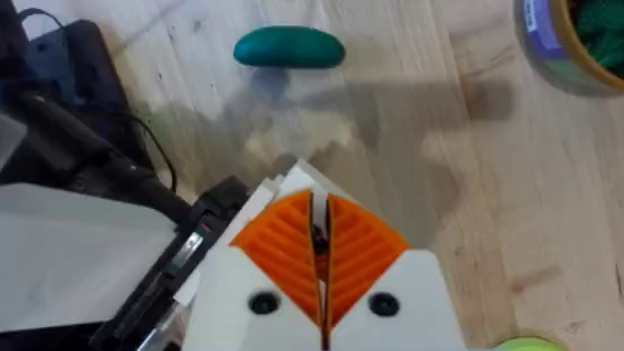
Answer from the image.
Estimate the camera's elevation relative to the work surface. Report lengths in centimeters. 37.5
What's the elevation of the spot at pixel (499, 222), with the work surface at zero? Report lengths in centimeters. 0.0
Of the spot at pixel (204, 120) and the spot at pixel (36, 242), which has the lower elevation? spot at pixel (204, 120)
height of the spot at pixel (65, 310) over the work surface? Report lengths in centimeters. 22.6
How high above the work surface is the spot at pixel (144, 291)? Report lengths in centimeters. 19.7
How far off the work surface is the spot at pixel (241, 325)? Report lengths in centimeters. 29.6
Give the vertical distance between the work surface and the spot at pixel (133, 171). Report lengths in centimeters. 17.1
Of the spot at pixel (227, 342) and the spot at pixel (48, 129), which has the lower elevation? spot at pixel (48, 129)
